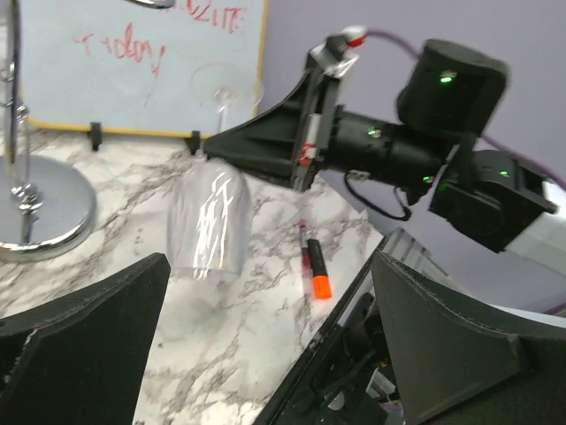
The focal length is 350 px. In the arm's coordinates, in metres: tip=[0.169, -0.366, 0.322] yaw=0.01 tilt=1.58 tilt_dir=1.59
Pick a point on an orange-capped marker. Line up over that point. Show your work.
Orange-capped marker: at (323, 291)
Going straight down, the gripper lands at: (144, 407)
Offset right in the picture ~ 0.219 m
Offset up in the picture ~ 0.180 m
Picture right, in the arm's axes = (cos(yaw), sin(yaw)) = (cos(0.01), sin(0.01)) = (1.000, 0.010)
Picture up, in the arm's axes = (-sin(yaw), cos(yaw)) = (-0.010, 1.000)
Move = offset right * picture right + offset up * picture up = 0.219 * (1.000, 0.010) + 0.180 * (-0.010, 1.000) = (0.217, 0.182) m
Target = tip + move = (0.169, -0.366) + (0.217, 0.182) = (0.386, -0.184) m
Length of the move = sqrt(0.217**2 + 0.182**2) = 0.283 m
Lined up to begin with (within 0.02 m)? 0.283 >= 0.02, so no
